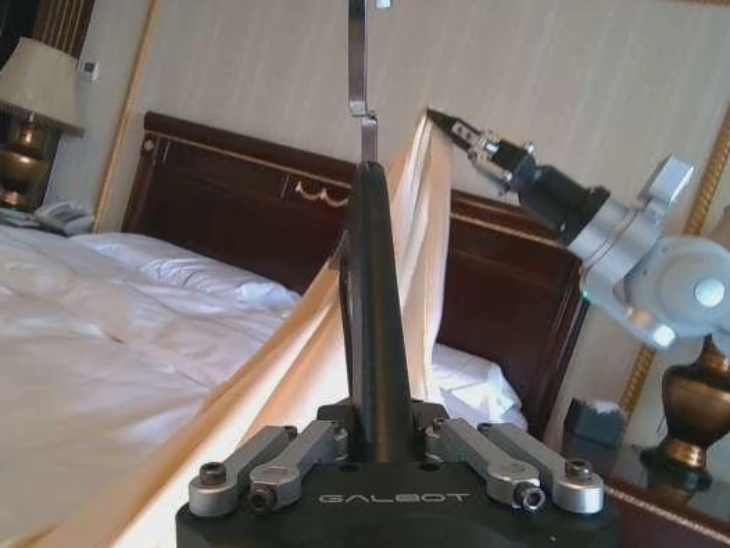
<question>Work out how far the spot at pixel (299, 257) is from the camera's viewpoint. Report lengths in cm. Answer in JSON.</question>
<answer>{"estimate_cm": 213.9}</answer>
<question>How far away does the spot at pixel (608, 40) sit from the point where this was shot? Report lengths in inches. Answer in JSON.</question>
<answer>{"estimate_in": 71.9}</answer>
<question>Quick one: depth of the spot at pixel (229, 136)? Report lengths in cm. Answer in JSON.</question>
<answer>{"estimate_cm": 227.4}</answer>
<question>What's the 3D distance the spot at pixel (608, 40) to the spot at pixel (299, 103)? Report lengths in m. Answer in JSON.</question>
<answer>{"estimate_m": 1.136}</answer>
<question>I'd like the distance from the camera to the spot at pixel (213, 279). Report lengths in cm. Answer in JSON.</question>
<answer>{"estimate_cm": 185.4}</answer>
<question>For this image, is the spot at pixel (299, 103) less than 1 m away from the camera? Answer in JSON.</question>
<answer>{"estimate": false}</answer>
